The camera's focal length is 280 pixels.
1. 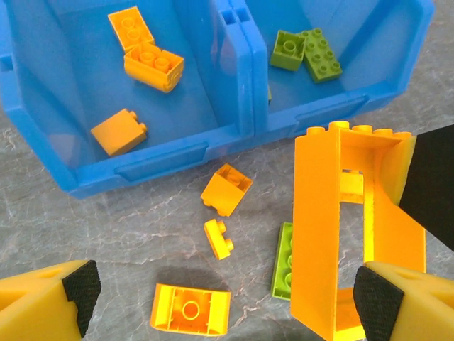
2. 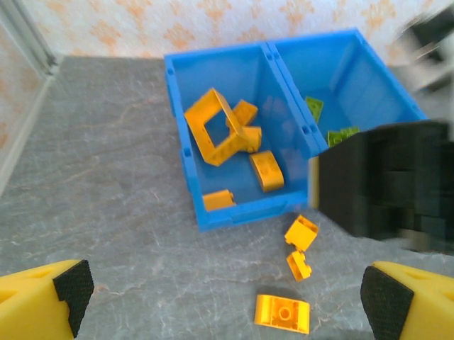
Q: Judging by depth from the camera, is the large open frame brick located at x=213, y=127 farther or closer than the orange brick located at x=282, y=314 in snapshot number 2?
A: farther
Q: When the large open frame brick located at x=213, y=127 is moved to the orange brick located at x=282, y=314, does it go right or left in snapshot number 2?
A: right
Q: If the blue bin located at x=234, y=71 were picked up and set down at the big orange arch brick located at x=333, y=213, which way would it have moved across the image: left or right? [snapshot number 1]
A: right
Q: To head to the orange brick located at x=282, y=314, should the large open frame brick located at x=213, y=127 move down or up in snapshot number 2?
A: down
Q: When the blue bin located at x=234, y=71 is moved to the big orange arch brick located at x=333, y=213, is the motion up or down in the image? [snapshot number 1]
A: down
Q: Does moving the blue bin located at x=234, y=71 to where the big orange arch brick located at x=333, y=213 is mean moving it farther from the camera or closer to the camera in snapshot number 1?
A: closer
